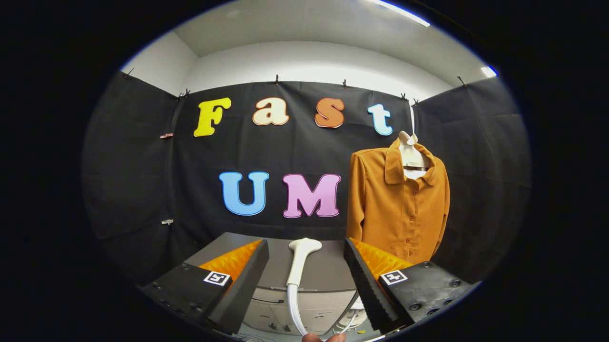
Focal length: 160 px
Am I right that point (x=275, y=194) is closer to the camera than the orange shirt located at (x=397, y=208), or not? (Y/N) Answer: N
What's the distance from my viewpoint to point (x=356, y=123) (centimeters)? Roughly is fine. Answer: Around 99 centimeters
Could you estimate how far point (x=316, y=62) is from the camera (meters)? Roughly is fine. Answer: Around 0.95 meters
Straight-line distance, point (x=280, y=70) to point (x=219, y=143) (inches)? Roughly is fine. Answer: Around 32 inches
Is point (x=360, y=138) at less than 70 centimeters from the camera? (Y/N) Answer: N
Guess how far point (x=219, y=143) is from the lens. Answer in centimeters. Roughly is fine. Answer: Around 89 centimeters
